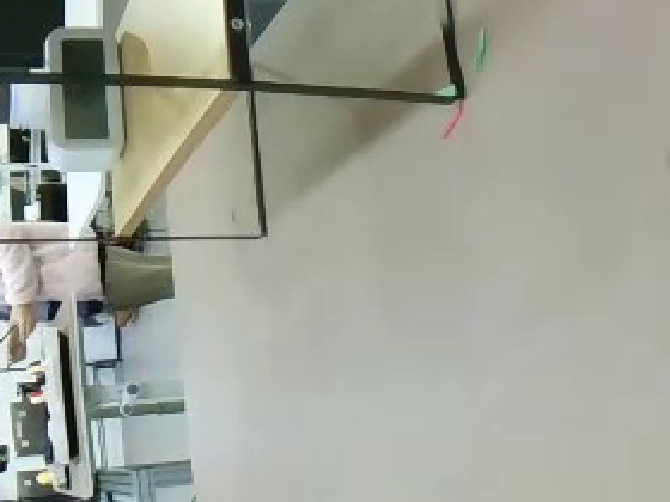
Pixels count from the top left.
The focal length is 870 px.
(1) Estimate how far from the lens the spot at (491, 175) is.
Solution: ~0.539m
(2) Can you tell how far the spot at (424, 426) is from the camera?
Solution: ~0.619m
(3) camera to the spot at (245, 206) distance pls
Solution: ~0.975m
(4) What's the depth to the spot at (549, 228)?
Solution: ~0.485m
